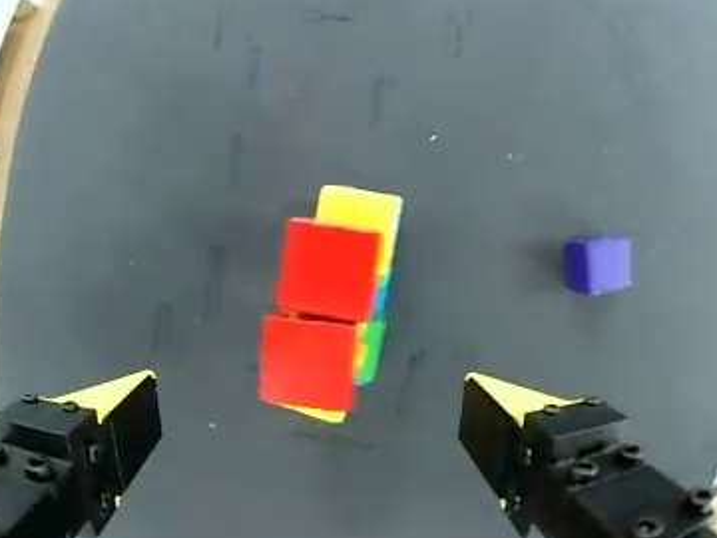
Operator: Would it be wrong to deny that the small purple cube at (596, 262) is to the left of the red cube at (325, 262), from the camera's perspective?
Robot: no
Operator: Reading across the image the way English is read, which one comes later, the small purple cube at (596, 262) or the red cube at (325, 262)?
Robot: the small purple cube
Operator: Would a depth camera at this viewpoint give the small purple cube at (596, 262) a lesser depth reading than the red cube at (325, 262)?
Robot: no
